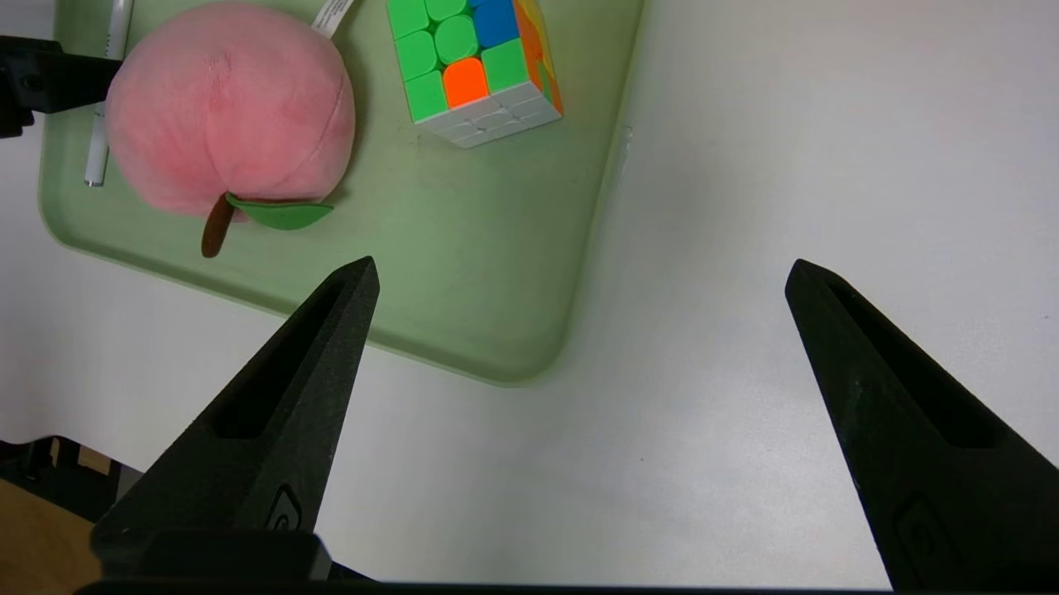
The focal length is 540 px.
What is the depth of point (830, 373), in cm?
9.6
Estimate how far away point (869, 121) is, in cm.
23.1
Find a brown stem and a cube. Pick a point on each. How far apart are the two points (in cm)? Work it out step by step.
Brown stem: at (215, 230), depth ≈ 26.3 cm
Cube: at (476, 67), depth ≈ 21.8 cm
Difference across the image ≈ 14.6 cm
Depth difference = 26.3 - 21.8 = 4.5 cm
Total distance = √(difference across the image² + depth difference²) = √(14.6² + 4.5²) = 15.3 cm
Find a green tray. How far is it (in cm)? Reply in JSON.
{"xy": [472, 220], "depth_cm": 28.3}
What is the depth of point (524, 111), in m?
0.245
